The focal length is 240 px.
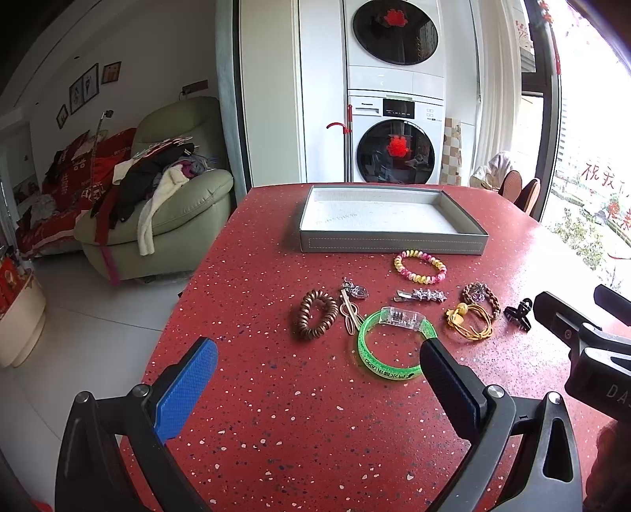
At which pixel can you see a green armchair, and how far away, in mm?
(173, 212), 886 mm

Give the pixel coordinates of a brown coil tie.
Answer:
(315, 317)

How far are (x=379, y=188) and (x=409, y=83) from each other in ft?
3.638

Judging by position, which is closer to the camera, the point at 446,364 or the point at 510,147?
the point at 446,364

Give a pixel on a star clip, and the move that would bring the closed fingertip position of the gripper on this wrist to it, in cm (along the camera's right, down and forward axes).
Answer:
[422, 295], offset (11.5, -0.5, 12.1)

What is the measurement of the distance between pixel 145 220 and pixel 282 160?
70.7cm

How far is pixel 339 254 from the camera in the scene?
13.39 inches

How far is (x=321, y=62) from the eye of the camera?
3.345ft

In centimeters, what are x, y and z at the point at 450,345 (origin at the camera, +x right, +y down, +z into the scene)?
(12.9, 7.4, 20.4)

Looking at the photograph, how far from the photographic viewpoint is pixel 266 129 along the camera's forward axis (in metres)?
1.012

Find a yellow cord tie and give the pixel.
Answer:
(469, 321)

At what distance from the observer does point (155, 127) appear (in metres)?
1.190

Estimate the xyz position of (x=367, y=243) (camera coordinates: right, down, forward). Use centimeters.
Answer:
(6.7, -3.5, 32.8)

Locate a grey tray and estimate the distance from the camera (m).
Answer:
(390, 241), 0.323 m

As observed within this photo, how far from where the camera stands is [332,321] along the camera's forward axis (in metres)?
0.219

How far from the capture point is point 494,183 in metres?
0.955

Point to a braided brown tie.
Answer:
(480,295)

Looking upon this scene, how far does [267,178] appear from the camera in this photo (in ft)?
3.837

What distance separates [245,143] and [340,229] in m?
0.972

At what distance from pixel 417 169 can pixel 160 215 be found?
143.6 cm

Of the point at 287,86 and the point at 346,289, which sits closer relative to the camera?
the point at 346,289

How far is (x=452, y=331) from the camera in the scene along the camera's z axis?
21.8cm

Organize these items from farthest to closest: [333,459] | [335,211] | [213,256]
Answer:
1. [335,211]
2. [213,256]
3. [333,459]
